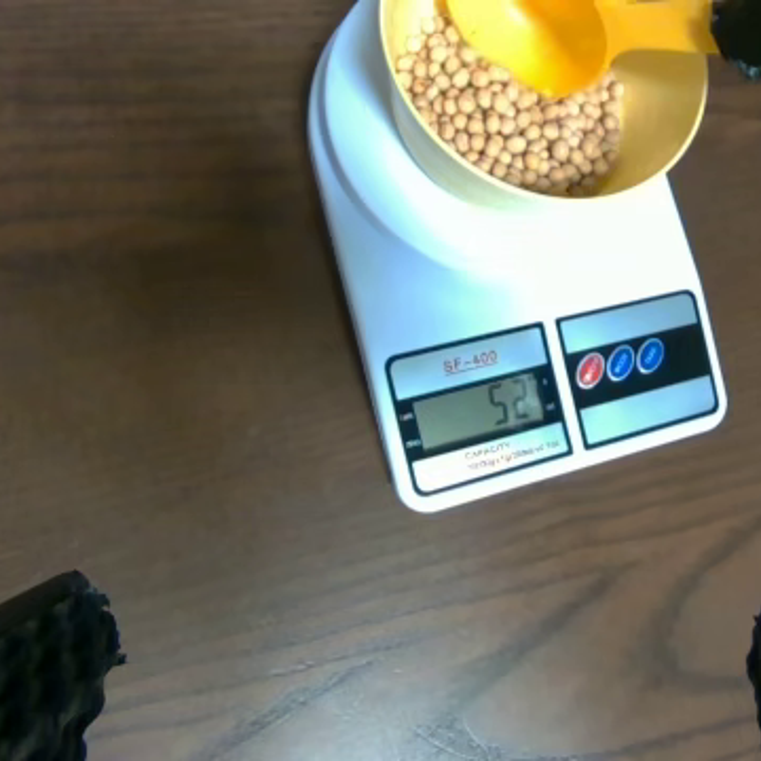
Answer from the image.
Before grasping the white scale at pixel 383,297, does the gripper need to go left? yes
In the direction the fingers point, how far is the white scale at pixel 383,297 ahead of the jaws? Approximately 18.1 cm.
